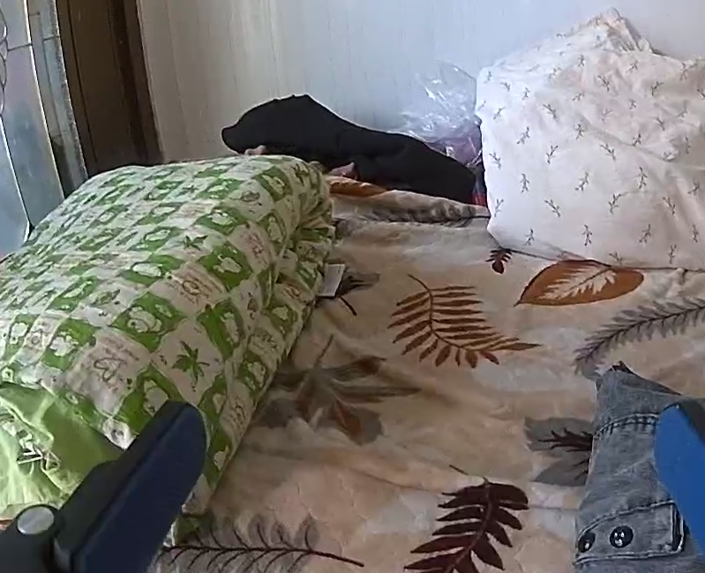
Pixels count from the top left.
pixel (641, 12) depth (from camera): 31 inches
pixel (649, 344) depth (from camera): 19 inches
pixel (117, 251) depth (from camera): 17 inches
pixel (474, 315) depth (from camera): 23 inches
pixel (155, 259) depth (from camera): 16 inches
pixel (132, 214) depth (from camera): 19 inches
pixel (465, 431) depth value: 17 inches
